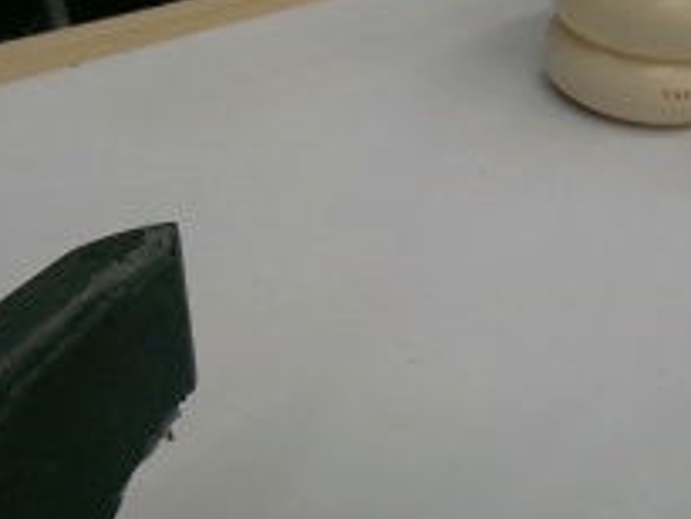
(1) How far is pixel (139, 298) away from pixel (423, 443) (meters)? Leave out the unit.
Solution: 0.134
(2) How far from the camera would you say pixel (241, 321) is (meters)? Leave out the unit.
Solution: 0.237
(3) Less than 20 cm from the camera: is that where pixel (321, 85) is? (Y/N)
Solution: N.
